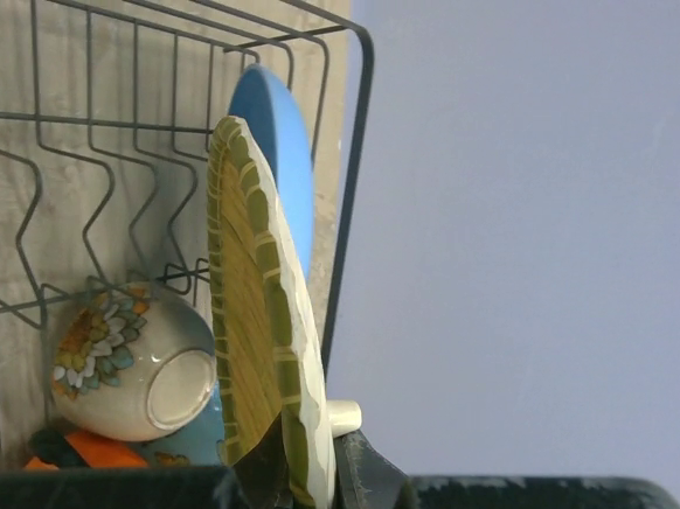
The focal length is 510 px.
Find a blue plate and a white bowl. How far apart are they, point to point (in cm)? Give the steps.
Blue plate: pixel (264, 104), depth ≈ 27.2 cm
White bowl: pixel (133, 368), depth ≈ 30.8 cm
Difference across the image ≈ 17.0 cm
Depth difference = 30.8 − 27.2 = 3.6 cm
Total distance = √(difference across the image² + depth difference²) = √(17.0² + 3.6²) = 17.4 cm
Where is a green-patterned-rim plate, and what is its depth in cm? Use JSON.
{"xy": [236, 152], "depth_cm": 12.4}
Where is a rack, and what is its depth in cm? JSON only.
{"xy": [89, 82], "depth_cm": 31.1}
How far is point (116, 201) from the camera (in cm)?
34.9
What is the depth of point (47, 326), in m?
0.336
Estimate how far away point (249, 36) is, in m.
0.367
